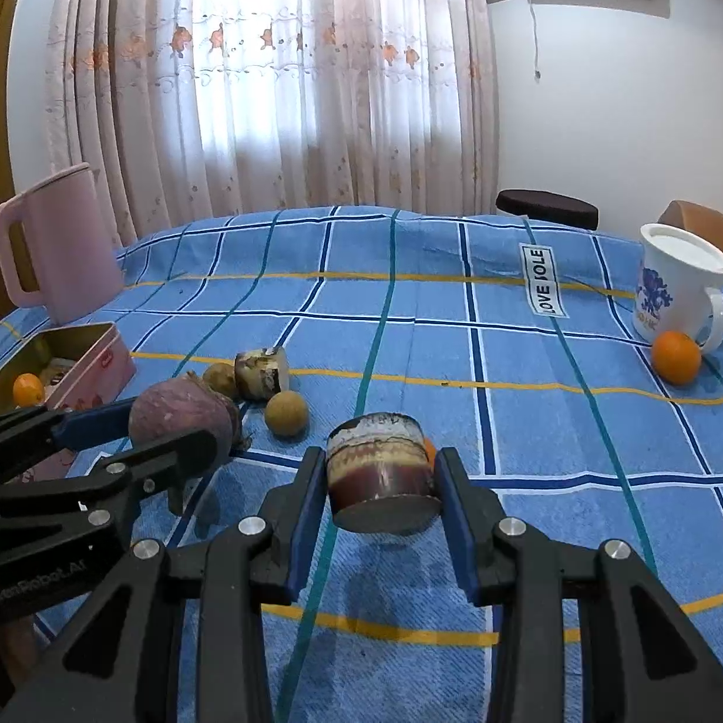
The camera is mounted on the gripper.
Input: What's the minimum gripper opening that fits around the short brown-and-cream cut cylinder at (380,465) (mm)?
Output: 32
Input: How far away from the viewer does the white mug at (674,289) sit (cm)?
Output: 22.2
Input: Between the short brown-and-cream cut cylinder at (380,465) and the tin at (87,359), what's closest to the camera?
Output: short brown-and-cream cut cylinder
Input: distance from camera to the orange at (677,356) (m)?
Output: 0.212
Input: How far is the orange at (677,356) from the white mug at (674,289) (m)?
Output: 0.060
